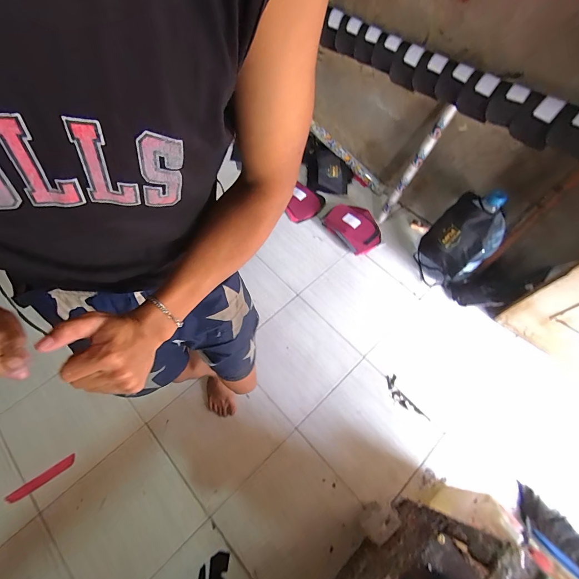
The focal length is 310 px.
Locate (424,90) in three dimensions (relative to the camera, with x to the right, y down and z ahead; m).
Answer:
(0.463, -0.684, 1.066)

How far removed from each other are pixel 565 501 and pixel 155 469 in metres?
1.698

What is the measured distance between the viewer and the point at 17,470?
1100 millimetres

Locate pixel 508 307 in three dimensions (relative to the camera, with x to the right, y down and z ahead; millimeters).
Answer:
(945, 78, 1338)

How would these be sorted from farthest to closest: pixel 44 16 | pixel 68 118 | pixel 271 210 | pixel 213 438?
pixel 213 438
pixel 271 210
pixel 68 118
pixel 44 16

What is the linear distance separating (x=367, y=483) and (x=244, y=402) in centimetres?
52.8

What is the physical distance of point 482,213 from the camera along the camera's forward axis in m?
1.162

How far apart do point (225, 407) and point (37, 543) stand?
70.9cm

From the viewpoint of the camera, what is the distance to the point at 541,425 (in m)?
1.365

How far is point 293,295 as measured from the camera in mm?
1430

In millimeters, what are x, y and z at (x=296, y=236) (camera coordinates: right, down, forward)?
(36, -272, 1591)

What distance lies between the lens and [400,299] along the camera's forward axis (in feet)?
4.840

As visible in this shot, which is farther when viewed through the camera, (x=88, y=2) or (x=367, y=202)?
(x=367, y=202)

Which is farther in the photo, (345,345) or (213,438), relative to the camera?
(345,345)

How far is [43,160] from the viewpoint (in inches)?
8.02

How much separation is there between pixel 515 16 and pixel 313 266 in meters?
1.054

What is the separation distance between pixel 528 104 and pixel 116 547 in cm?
185.5

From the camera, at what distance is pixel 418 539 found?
766 millimetres

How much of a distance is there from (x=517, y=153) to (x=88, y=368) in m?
1.365

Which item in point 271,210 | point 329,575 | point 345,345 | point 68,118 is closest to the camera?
point 68,118

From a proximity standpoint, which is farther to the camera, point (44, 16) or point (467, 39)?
point (467, 39)

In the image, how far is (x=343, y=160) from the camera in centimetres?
167.8

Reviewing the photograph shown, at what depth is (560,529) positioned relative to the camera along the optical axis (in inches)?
40.45
